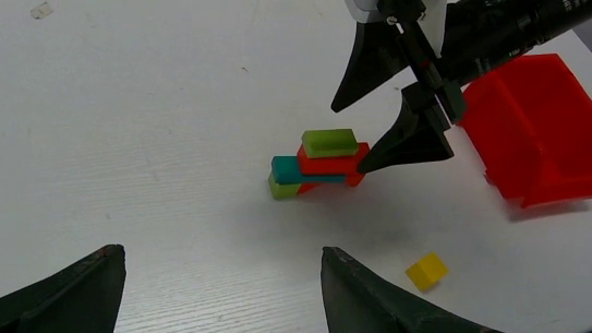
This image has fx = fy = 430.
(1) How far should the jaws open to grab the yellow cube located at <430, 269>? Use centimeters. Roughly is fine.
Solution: Maybe 3 centimeters.
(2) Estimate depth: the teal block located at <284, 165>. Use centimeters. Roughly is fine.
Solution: 43 centimeters or so.
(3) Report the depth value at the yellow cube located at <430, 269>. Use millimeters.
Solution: 415 millimeters.
